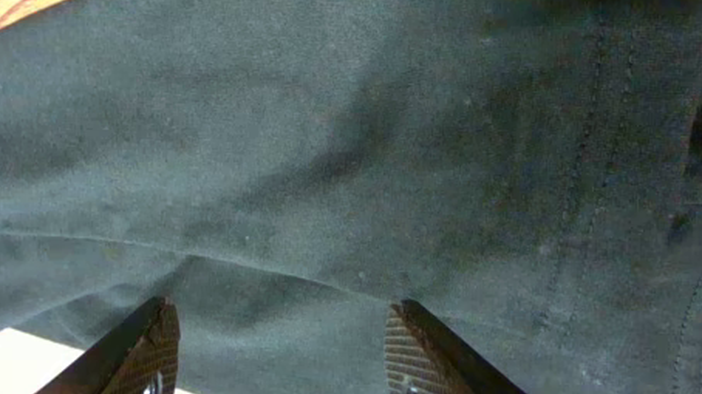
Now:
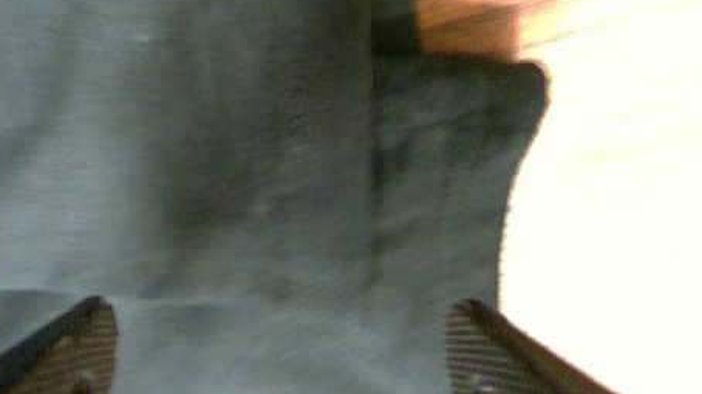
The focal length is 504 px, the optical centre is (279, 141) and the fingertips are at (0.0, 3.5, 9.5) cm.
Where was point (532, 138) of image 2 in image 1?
out of view
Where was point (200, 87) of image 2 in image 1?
[514, 146]
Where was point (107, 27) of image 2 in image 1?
[438, 88]
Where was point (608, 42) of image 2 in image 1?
out of view
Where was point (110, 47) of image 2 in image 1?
[437, 103]
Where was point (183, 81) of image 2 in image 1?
[498, 139]
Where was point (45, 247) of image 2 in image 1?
[325, 247]
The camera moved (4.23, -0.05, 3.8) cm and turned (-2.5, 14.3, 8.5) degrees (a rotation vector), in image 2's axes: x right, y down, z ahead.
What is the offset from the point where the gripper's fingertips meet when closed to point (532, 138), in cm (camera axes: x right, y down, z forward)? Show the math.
In image 1: out of view, so can't triangulate
Estimated depth: about 12.0 cm
Right of the camera = (x - centre x) * depth / focal length = (532 - 279) * 12.0 / 504 = 6.0 cm
Down from the camera = (y - centre y) * depth / focal length = (138 - 141) * 12.0 / 504 = -0.1 cm
From the fingertips = (right, down, depth) - fingertips = (6.0, -0.1, 12.0) - (0.0, 3.5, 9.5) = (6.0, -3.6, 2.5) cm
If I closed now, would that point be between the fingertips? no
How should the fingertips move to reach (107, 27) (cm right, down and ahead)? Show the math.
In image 1: (438, 88)
Lens distortion: small
With the camera's turn undone = (438, 88) rotated by (2.5, -14.3, -8.5) degrees = (298, 55)
Shift in x = 298 - 107 = 191 px
Pixels from centre = 298 - 279 = 19 px
Depth = (focal length * move right - pixels from centre * move ahead) / shift = (504 * 4.23 - 19 * 3.8) / 191 = (2131.92 - 72.2) / 191 = 2059.72 / 191 = 10.8 cm
Right of the camera = (x - centre x) * depth / focal length = (107 - 279) * 10.8 / 504 = -3.7 cm
Down from the camera = (y - centre y) * depth / focal length = (27 - 141) * 10.8 / 504 = -2.4 cm
From the fingertips = (right, down, depth) - fingertips = (-3.7, -2.4, 10.8) - (0.0, 3.5, 9.5) = (-3.7, -5.9, 1.3) cm
If I closed now, would that point be between the fingertips? no
